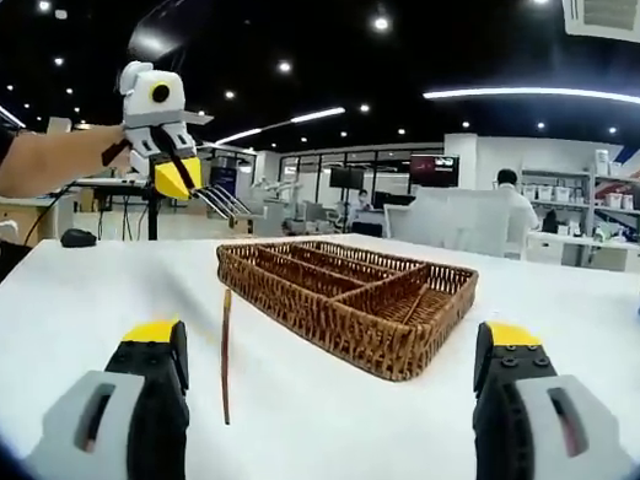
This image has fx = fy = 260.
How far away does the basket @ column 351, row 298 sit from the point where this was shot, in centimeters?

26.9cm

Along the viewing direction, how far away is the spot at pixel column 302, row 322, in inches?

10.2in

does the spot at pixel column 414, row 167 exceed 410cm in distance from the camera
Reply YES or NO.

NO

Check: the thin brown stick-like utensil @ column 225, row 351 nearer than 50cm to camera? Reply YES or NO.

YES

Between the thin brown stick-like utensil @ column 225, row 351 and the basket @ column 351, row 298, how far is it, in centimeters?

13.9cm

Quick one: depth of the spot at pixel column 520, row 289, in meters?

0.416m

